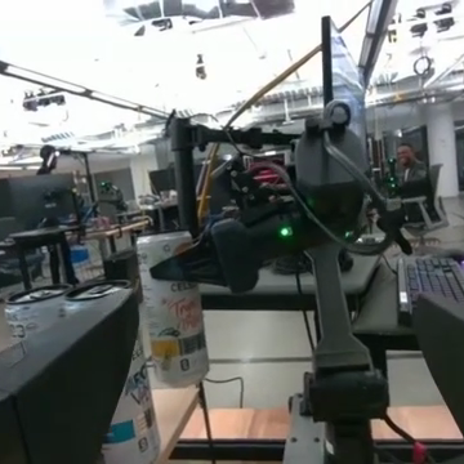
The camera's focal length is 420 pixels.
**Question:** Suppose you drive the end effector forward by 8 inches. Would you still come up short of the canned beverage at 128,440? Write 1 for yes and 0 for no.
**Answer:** 0

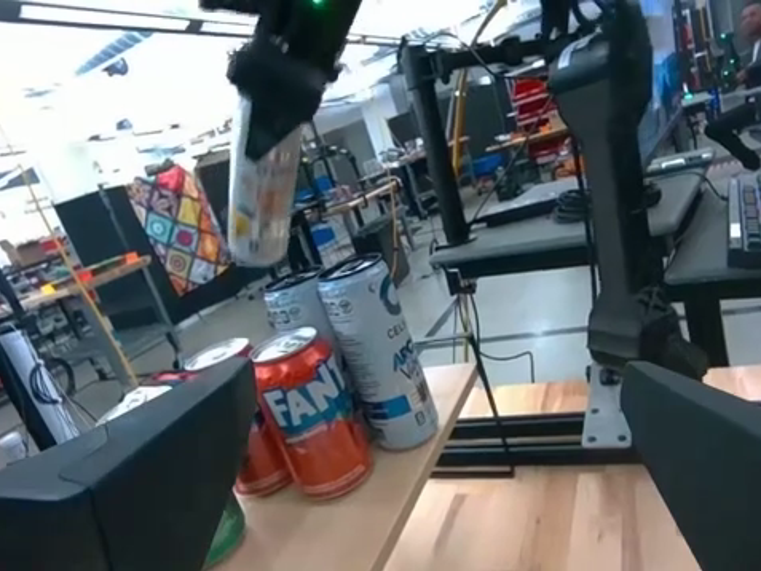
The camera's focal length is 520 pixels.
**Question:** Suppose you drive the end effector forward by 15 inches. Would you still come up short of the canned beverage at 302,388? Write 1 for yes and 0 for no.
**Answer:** 0

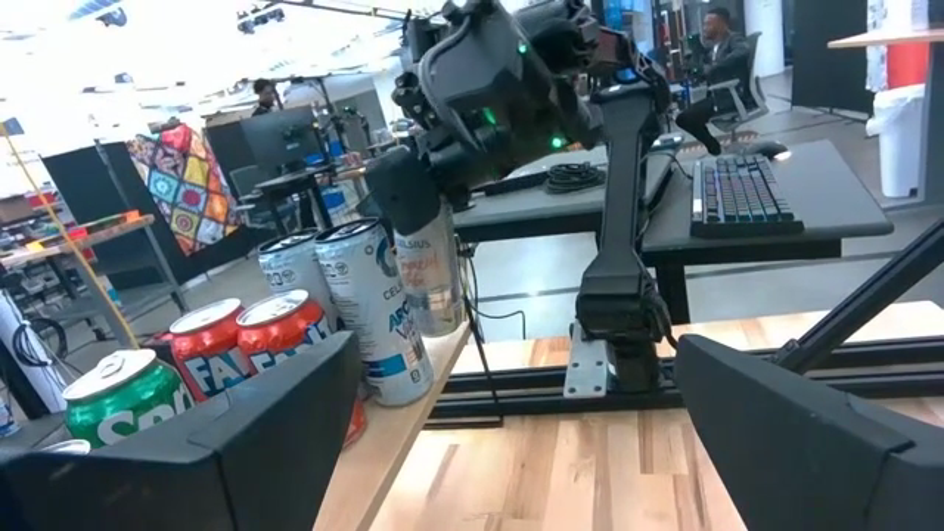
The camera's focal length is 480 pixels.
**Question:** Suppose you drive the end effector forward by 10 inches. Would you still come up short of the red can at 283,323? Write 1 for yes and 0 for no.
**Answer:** 0

